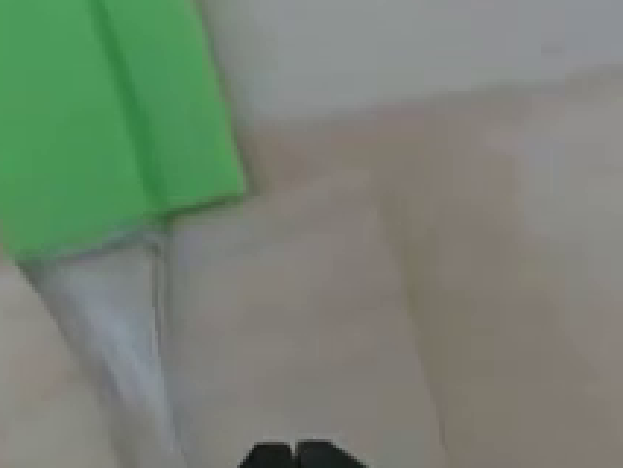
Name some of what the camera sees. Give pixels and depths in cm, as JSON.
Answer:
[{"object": "green spatula", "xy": [59, 13], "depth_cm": 12.6}]

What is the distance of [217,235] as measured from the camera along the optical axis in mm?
129

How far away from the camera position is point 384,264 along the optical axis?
127 millimetres

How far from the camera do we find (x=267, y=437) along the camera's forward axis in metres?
0.129

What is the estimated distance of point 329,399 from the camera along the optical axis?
12.8 centimetres

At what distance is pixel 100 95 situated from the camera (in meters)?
0.126

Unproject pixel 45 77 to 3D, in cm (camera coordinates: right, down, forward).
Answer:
(-3.6, -2.1, 12.6)

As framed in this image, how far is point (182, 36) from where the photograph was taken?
126 mm

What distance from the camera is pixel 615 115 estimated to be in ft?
0.409

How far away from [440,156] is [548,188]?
0.014 meters

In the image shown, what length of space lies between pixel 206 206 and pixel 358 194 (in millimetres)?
20

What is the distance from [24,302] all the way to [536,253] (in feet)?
0.229

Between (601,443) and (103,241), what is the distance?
0.071 m

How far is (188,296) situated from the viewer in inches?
5.09

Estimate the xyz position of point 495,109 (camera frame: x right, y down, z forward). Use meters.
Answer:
(0.023, -0.016, 0.126)
